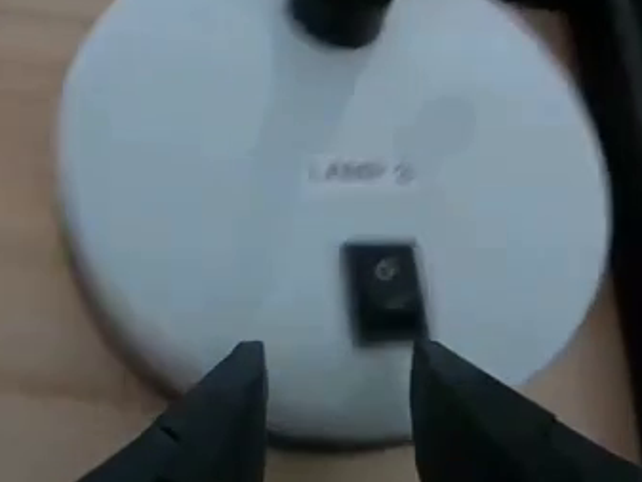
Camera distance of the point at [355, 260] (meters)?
Estimated at 0.126 m.
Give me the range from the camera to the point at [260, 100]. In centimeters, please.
Approximately 13.5 cm.
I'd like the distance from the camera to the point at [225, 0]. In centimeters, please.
The point at [225, 0] sits about 14.4 cm away.
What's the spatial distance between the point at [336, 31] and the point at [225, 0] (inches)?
My estimate is 1.1 in.
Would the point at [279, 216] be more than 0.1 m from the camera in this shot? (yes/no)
Yes
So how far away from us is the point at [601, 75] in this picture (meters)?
The camera is 0.193 m from the point at [601, 75].
